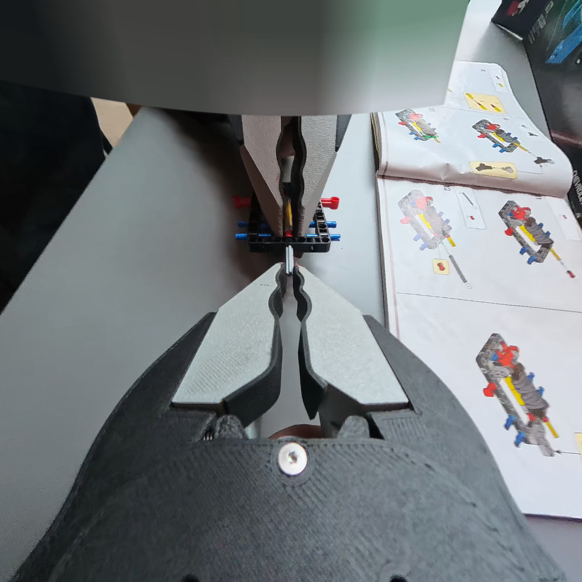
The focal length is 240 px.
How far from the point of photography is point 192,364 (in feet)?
0.244

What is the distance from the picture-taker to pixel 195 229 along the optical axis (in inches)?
8.48

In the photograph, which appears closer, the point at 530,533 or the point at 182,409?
the point at 530,533

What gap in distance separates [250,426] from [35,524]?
0.396 feet

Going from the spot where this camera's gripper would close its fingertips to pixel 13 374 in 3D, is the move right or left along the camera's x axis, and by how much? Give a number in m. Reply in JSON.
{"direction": "left", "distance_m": 0.182}

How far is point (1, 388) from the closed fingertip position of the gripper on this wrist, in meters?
0.200

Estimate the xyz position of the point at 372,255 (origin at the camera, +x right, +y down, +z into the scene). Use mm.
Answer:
(72, -31, 215)

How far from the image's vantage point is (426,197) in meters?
0.240

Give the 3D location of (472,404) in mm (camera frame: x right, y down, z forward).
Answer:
(122, 77, 165)

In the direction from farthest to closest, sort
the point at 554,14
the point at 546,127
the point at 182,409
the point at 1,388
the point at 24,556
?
1. the point at 554,14
2. the point at 546,127
3. the point at 1,388
4. the point at 24,556
5. the point at 182,409

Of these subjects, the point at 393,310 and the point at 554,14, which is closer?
the point at 393,310

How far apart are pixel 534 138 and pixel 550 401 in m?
0.286

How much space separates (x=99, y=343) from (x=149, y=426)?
15.1 centimetres

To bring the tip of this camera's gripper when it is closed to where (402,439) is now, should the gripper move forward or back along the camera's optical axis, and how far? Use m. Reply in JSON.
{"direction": "back", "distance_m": 0.096}

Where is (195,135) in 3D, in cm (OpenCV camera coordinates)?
(-10.4, -17.0, 26.7)

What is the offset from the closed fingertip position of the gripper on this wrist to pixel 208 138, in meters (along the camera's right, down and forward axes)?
(-0.089, -0.152, 0.113)

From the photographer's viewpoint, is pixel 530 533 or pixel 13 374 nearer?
pixel 530 533

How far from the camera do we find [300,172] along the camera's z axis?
157 mm

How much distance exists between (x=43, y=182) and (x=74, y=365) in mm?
163

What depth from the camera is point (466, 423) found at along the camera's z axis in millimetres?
60

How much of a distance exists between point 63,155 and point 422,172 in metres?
0.335

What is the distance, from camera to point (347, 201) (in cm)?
23.9

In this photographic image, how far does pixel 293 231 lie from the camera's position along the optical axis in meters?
0.172

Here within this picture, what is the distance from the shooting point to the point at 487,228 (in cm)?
22.6

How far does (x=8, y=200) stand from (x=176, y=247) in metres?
0.129

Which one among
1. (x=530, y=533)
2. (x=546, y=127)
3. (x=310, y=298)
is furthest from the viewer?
(x=546, y=127)

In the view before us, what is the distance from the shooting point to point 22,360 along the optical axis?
164 millimetres
